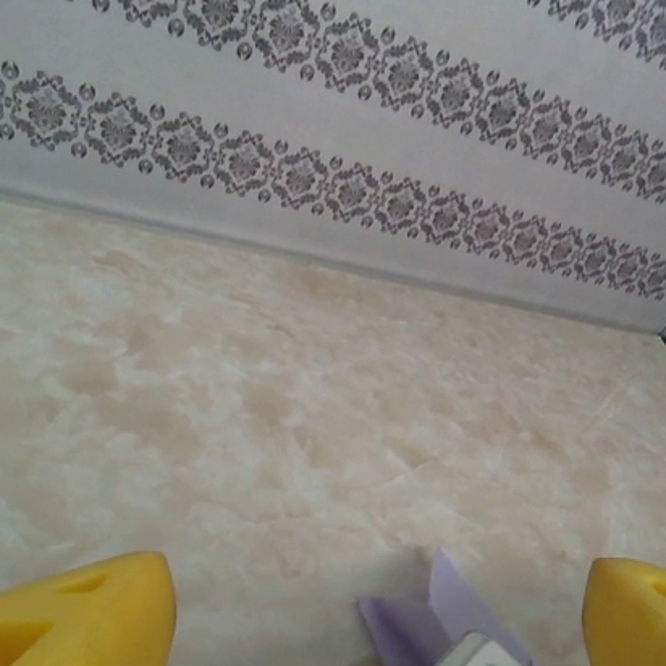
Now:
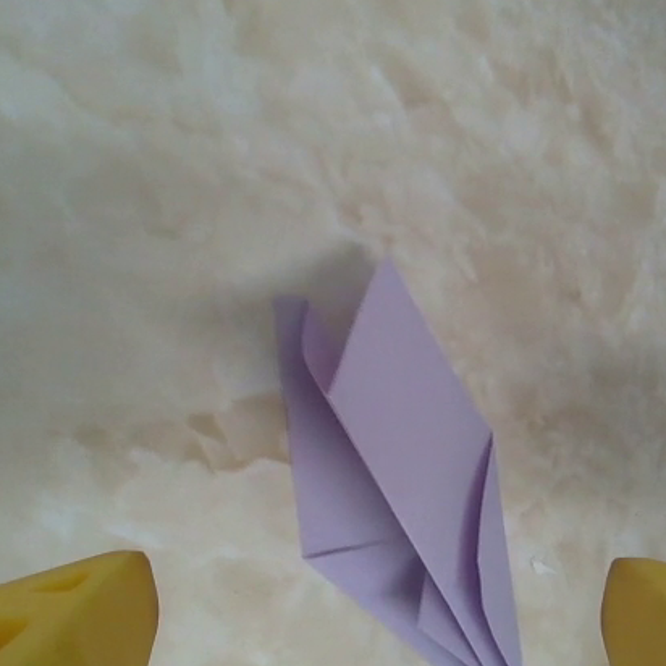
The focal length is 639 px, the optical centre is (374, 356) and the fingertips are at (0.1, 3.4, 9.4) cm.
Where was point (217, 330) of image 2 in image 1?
[330, 623]
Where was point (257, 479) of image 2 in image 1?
out of view
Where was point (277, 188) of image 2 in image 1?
[348, 535]
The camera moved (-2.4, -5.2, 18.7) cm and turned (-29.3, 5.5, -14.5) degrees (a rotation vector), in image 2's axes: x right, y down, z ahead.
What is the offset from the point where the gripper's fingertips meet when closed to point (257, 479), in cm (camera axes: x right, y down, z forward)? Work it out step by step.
Same point in image 1: out of view, so can't triangulate
Depth by eye ≈ 22.7 cm
Right of the camera = (x - centre x) · depth / focal length = (257 - 374) · 22.7 / 639 = -4.2 cm
Down from the camera = (y - centre y) · depth / focal length = (479 - 356) · 22.7 / 639 = 4.4 cm
From the fingertips = (right, down, depth) - fingertips = (-4.2, 4.4, 22.7) - (0.1, 3.4, 9.4) = (-4.3, 1.0, 13.3) cm
Would closing now pinch that exact spot? no
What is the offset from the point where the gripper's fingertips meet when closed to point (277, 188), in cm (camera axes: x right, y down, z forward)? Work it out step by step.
Same point in image 1: (348, 535)
Lens distortion: small
Without the rotation = (348, 535) rotated by (29.3, -5.5, 14.5) degrees = (284, 184)
Parallax in x = 284 - 277 = 7 px, too small to triangulate
Depth by eye ≈ 25.9 cm
Right of the camera = (x - centre x) · depth / focal length = (277 - 374) · 25.9 / 639 = -3.9 cm
Down from the camera = (y - centre y) · depth / focal length = (188 - 356) · 25.9 / 639 = -6.8 cm
From the fingertips = (right, down, depth) - fingertips = (-3.9, -6.8, 25.9) - (0.1, 3.4, 9.4) = (-4.0, -10.2, 16.5) cm
Would closing now pinch that exact spot? no
